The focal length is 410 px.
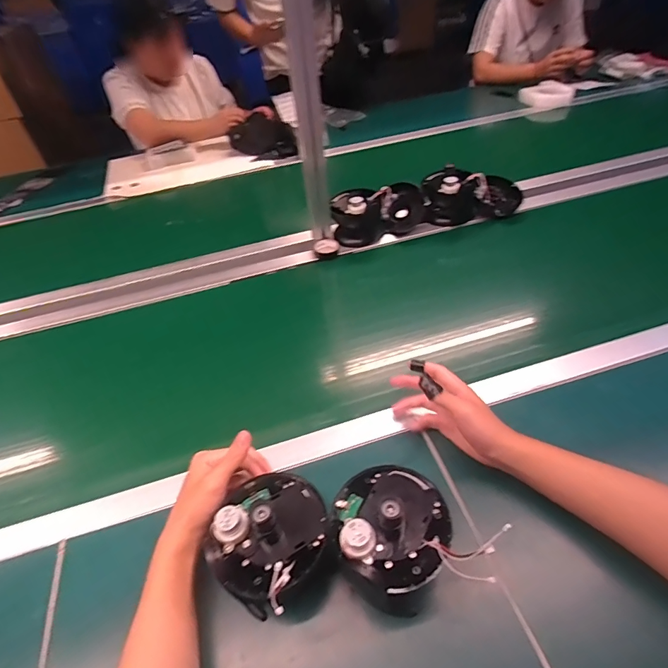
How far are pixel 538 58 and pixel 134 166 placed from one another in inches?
56.14

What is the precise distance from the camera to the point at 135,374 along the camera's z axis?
4.583 feet

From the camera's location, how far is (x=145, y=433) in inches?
56.24

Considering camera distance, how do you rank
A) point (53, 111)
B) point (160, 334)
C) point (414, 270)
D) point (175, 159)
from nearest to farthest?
point (414, 270) < point (175, 159) < point (160, 334) < point (53, 111)

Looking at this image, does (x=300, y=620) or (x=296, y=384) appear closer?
(x=300, y=620)

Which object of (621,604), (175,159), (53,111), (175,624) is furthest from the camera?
(53,111)

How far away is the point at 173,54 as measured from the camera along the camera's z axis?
1.24 meters

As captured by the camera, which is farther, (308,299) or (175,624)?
(308,299)

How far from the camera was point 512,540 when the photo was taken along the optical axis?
48.2 centimetres

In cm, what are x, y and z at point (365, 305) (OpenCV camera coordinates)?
(8.2, -7.5, 106.3)

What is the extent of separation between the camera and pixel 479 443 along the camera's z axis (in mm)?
466

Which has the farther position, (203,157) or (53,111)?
(53,111)

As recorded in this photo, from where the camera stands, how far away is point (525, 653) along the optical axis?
375mm

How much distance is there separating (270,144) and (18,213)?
75.6 centimetres

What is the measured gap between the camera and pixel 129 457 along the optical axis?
145.6cm

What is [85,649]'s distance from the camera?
42.0 centimetres

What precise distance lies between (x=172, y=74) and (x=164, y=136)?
19.8 centimetres

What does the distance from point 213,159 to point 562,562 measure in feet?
4.30

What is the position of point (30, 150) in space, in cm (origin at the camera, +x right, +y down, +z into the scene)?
(-146.6, -88.7, 196.5)

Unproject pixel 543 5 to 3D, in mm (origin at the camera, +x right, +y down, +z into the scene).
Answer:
(657, -1031, 1279)

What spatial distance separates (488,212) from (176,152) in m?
0.92

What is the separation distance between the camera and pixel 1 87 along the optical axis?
177.6cm

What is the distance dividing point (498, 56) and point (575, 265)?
2.700 ft
